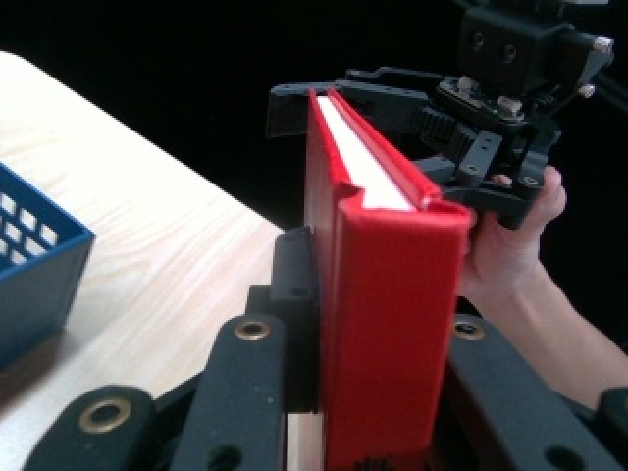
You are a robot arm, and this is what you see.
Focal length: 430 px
camera-to-surface at (77, 203) minus camera-to-surface at (309, 305)?
A. 202 millimeters B. 131 millimeters C. 310 millimeters
=> C
Now find how far the surface at (309, 305) is from the surface at (603, 114).
A. 293 millimeters B. 1211 millimeters C. 2461 millimeters D. 595 millimeters
=> B
What distance separates the surface at (12, 177) from the camera?
A. 378 millimeters B. 252 millimeters
=> B
Which of the surface at (603, 114) and the surface at (263, 144) is at the greater distance from the camera?
A. the surface at (603, 114) B. the surface at (263, 144)
=> B
